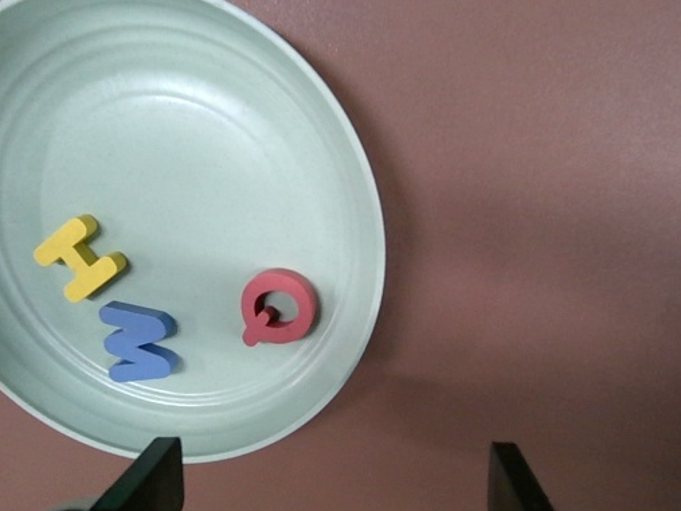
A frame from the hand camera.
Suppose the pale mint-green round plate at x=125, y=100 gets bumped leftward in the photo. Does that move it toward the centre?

No

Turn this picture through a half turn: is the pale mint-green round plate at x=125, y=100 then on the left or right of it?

Right

